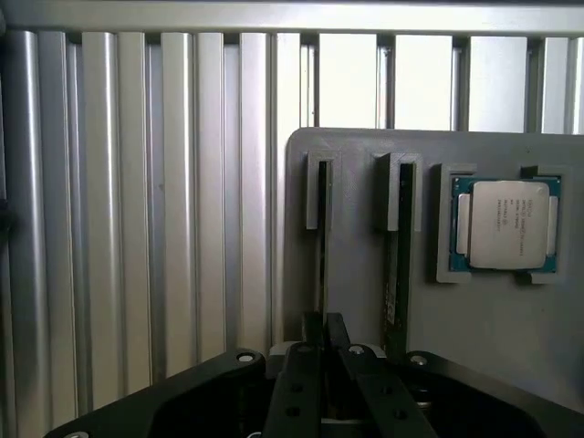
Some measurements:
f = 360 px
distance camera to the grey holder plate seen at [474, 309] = 18.4 cm
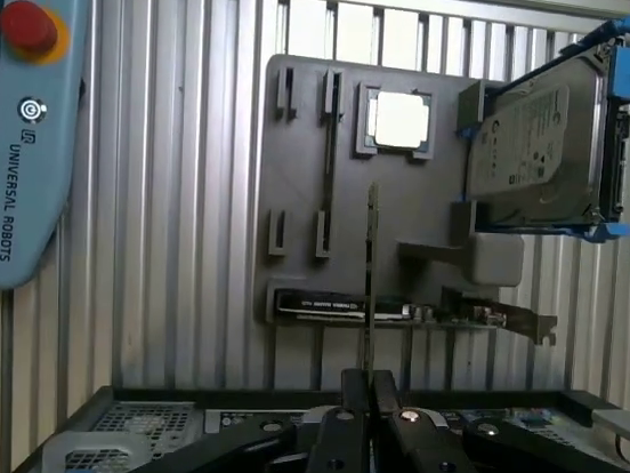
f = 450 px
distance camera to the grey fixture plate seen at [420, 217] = 37.8 cm
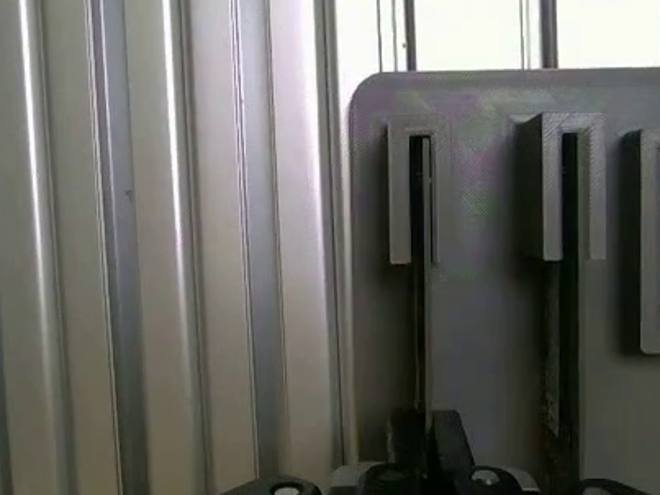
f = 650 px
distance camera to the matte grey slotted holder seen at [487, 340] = 17.4 cm
